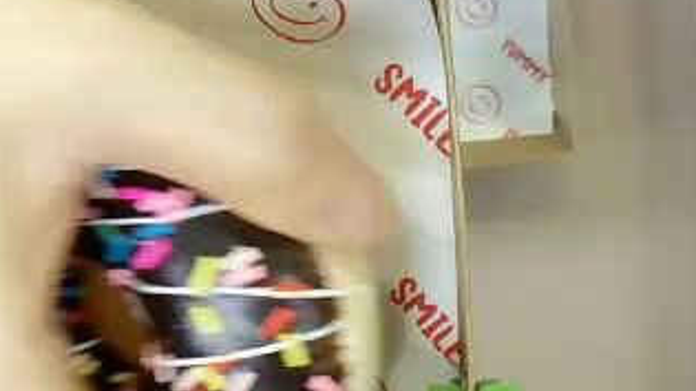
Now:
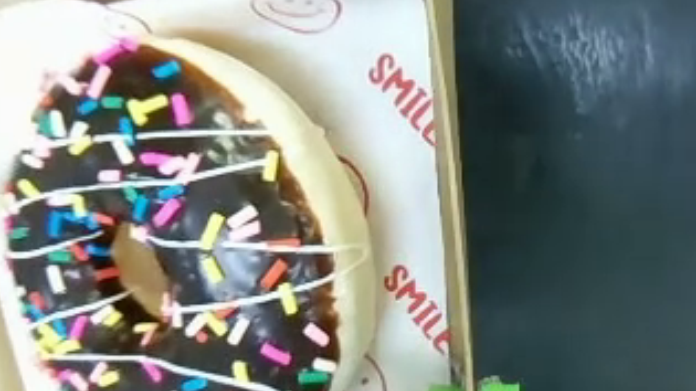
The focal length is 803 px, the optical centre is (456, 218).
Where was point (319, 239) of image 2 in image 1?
moved
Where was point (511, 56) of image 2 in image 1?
out of view
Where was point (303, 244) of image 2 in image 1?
moved
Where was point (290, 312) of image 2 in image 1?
moved
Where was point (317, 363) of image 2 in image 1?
moved
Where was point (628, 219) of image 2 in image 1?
out of view
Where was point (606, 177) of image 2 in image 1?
out of view
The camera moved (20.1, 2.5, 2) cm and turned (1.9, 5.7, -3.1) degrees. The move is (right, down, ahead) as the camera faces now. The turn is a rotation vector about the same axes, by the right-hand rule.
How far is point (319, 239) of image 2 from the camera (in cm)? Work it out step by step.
In image 1: it moved, so can't triangulate
Depth by eye: about 14.0 cm
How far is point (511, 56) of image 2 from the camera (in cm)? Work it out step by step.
In image 1: out of view, so can't triangulate
Depth by eye: about 32.2 cm
